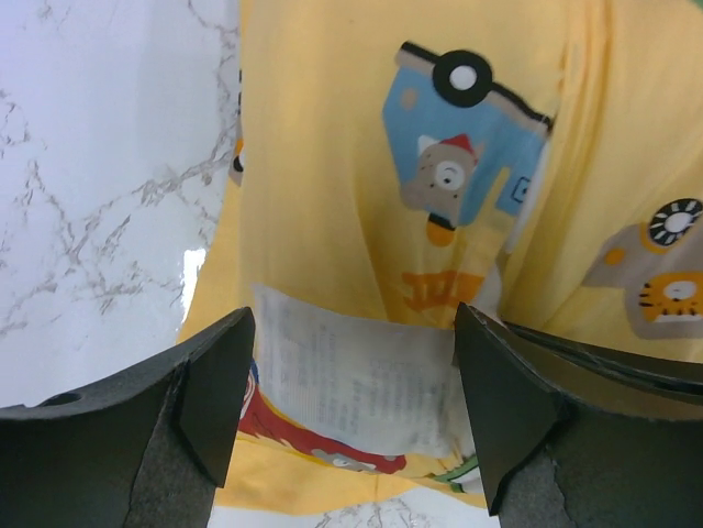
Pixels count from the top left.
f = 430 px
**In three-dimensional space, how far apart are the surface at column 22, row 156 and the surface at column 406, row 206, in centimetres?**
Around 20.7 cm.

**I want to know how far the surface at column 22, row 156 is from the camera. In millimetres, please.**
Around 220 mm.

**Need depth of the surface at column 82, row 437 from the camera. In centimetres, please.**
Around 6.3 cm.

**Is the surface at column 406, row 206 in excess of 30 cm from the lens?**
Nope.

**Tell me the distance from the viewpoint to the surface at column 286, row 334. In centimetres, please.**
Around 16.1 cm.

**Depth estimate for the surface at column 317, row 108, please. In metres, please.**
Around 0.140 m.

